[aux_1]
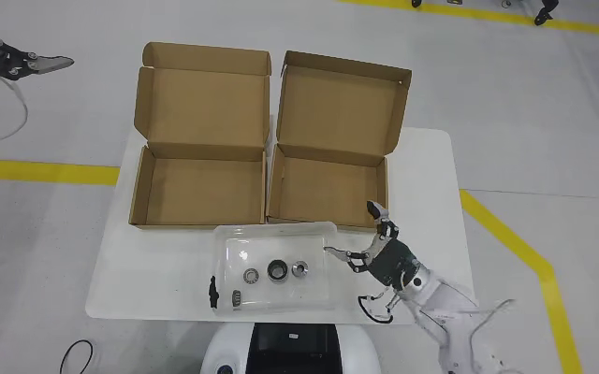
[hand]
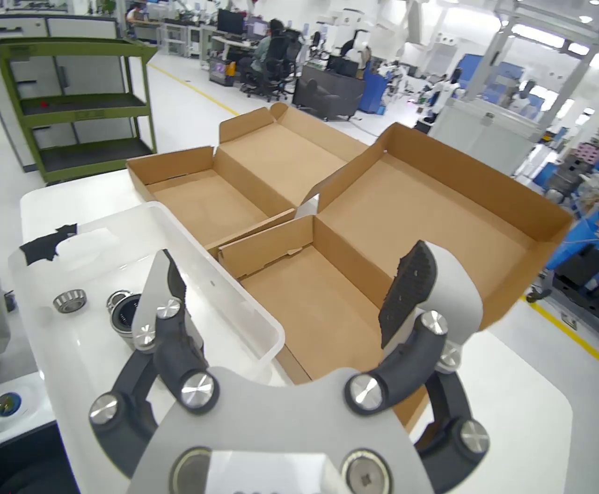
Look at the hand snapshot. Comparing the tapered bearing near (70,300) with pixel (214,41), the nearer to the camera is the tapered bearing near (70,300).
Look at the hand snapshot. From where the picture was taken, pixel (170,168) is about 0.54 metres away.
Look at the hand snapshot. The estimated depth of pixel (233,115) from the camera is 2.66 metres.
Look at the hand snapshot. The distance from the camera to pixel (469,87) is 1.96 metres.
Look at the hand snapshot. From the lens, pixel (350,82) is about 3.07 metres away.
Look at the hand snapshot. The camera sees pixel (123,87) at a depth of 1.35 metres.
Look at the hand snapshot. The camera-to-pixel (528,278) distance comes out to 0.27 metres.
